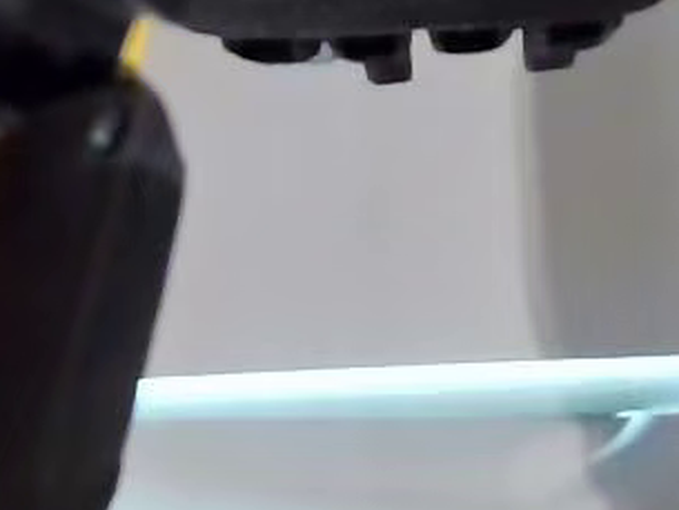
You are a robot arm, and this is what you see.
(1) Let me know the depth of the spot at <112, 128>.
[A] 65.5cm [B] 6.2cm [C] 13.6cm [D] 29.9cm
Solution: B
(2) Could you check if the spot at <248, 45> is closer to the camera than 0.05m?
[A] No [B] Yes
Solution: A
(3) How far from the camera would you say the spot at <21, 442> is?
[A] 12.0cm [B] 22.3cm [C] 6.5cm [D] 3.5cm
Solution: C
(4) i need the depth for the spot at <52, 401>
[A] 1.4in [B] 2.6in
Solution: B
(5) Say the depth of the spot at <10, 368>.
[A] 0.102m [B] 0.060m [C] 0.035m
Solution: B
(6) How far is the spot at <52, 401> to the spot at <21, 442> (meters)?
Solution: 0.004m
